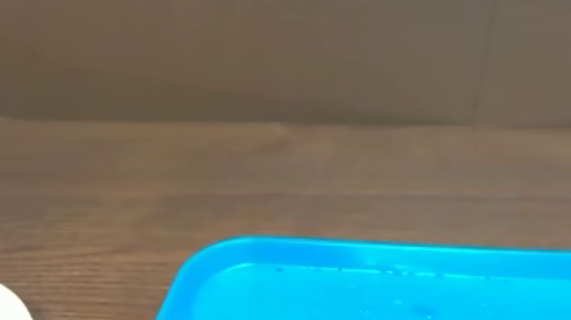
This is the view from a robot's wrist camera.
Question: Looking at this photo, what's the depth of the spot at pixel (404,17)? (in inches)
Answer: Maybe 22.0 inches.

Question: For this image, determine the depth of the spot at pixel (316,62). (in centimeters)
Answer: About 59.9 centimeters.

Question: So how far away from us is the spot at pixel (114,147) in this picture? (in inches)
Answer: The spot at pixel (114,147) sits about 22.8 inches away.

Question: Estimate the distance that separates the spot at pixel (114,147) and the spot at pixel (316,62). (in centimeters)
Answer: Just about 23.8 centimeters.

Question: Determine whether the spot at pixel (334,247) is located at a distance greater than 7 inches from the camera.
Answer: Yes

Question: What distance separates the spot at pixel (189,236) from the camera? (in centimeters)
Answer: The camera is 42.5 centimeters from the spot at pixel (189,236).

